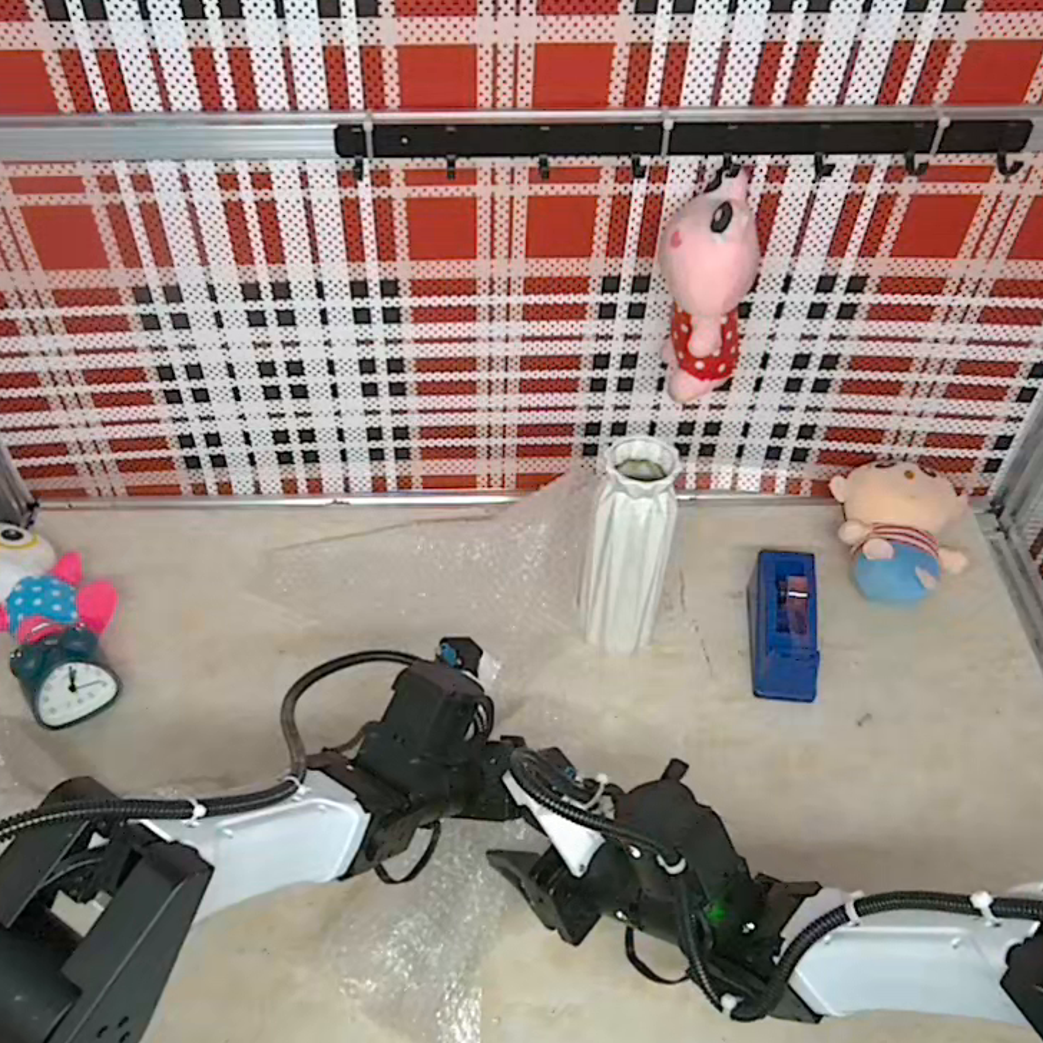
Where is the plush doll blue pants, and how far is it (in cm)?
(899, 520), 114.3 cm
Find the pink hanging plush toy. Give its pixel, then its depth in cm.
(707, 290), 93.9 cm
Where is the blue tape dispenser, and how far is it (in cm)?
(787, 661), 102.2 cm
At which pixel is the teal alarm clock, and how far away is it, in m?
(68, 678), 1.015 m
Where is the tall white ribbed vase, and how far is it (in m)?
(628, 549), 0.978 m
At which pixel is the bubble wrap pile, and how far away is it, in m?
(506, 582), 1.101 m
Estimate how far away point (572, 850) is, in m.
0.77
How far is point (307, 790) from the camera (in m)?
0.66
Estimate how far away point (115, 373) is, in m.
1.14
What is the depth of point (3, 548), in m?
1.10
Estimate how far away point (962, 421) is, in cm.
120.3
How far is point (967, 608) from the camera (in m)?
1.13
